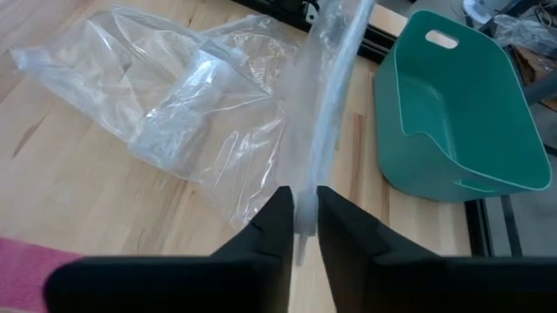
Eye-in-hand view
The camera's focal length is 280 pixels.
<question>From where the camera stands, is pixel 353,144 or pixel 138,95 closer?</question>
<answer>Pixel 138,95.</answer>
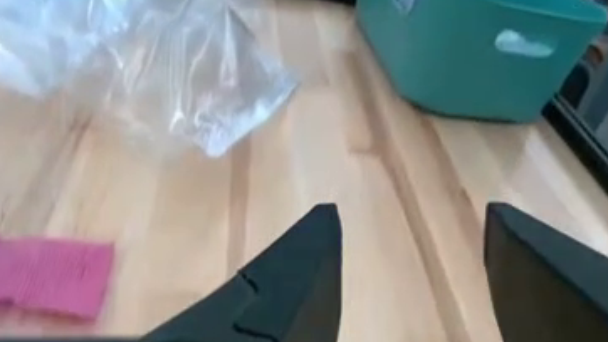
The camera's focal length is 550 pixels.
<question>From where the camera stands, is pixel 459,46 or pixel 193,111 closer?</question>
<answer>Pixel 193,111.</answer>
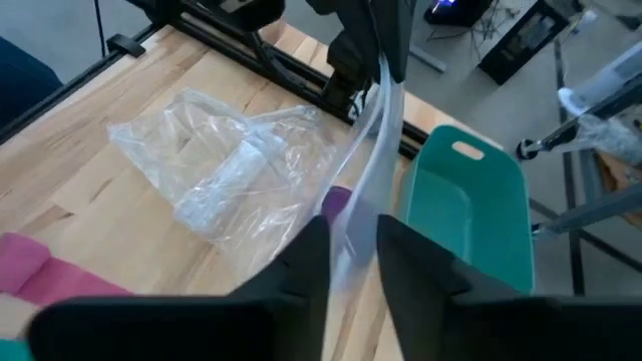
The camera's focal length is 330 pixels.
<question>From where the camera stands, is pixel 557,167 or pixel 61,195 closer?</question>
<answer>Pixel 61,195.</answer>
